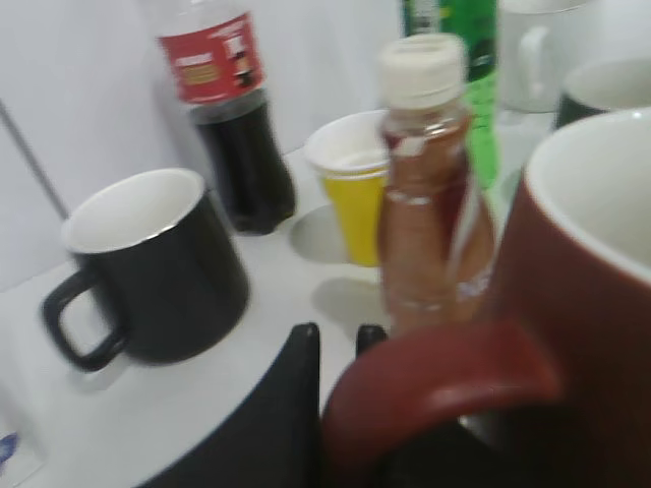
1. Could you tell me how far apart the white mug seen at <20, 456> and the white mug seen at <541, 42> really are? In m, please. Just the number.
0.460
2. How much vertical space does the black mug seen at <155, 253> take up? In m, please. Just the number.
0.085
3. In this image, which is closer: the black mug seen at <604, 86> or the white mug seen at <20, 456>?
white mug
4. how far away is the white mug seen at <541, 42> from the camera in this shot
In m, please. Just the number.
0.422
